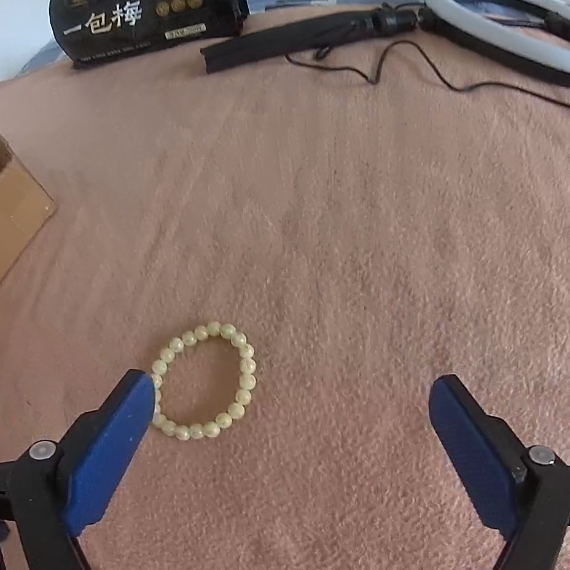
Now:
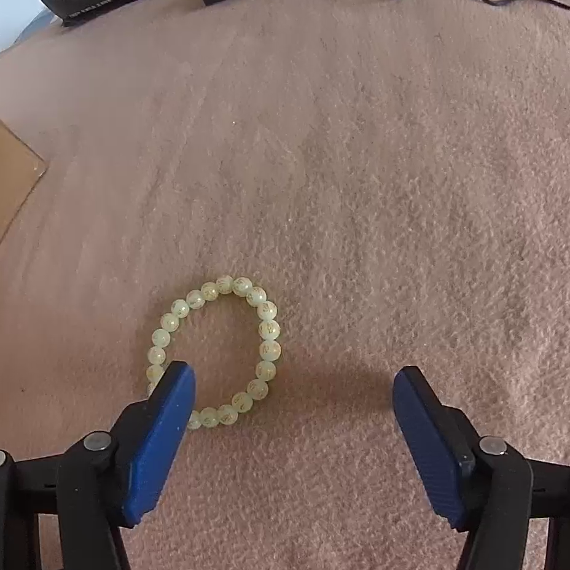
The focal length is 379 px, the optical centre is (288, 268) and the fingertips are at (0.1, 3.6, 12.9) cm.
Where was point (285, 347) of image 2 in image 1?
[259, 379]
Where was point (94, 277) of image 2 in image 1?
[101, 312]
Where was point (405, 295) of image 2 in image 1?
[354, 344]
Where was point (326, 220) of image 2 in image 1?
[296, 283]
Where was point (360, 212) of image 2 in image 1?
[323, 278]
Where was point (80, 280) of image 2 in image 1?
[87, 313]
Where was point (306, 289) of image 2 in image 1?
[278, 336]
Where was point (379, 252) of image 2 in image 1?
[335, 311]
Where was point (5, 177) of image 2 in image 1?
[19, 213]
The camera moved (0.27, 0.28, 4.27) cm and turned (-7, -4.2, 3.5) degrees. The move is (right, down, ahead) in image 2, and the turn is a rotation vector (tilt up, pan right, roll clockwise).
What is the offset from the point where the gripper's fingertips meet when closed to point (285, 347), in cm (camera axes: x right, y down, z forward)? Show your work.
In image 1: (259, 379)
Lens distortion: too large to triangulate
Depth ≈ 14.0 cm
Right of the camera = (x − centre x) × depth / focal length = (285 − 288) × 14.0 / 379 = -0.1 cm
Down from the camera = (y − centre y) × depth / focal length = (347 − 268) × 14.0 / 379 = 2.9 cm
Offset = (right, down, depth) − fingertips = (-0.1, 2.9, 14.0) − (0.1, 3.6, 12.9) = (-0.2, -0.7, 1.1) cm
Would closing now pinch that exact spot? maybe
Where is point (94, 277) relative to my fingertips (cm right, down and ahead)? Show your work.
In image 1: (101, 312)
Lens distortion: large, but it has little effect on this depth
With the camera's turn undone = (101, 312) rotated by (7, 4.2, -3.5) degrees = (137, 275)
Disparity in x = 137 − 94 = 43 px
Pixels from centre = 137 − 288 = -151 px
Depth = (focal length × move right − pixels from centre × move ahead) / disparity = (379 × 0.27 − (-151) × 4.27) / 43 = (102.33 − (-644.77)) / 43 = 747.1 / 43 = 17.4 cm
Right of the camera ≈ -9.8 cm
Down from the camera ≈ 0.5 cm
Offset = (right, down, depth) − fingertips = (-9.8, 0.5, 17.4) − (0.1, 3.6, 12.9) = (-9.9, -3.1, 4.5) cm
Would closing now pinch that exact spot? no
